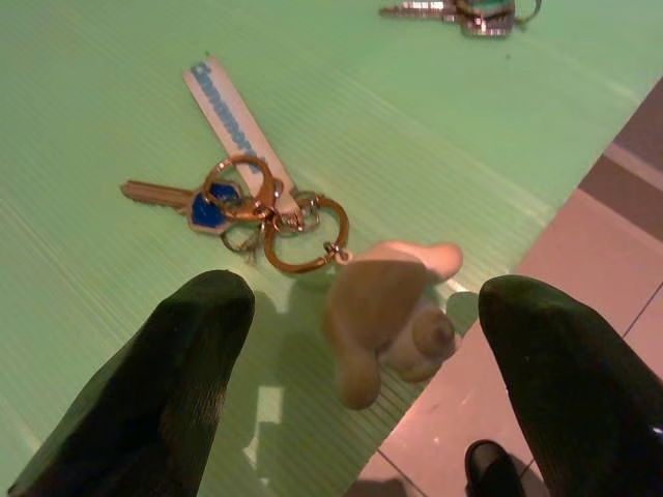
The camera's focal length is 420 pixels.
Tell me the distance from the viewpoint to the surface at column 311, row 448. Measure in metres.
Approx. 0.134 meters.

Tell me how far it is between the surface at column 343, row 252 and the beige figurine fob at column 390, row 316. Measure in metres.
Approx. 0.038 meters.

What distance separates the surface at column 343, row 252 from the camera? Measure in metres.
Approx. 0.155 meters.

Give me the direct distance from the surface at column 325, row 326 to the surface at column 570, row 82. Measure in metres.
Approx. 0.152 meters.

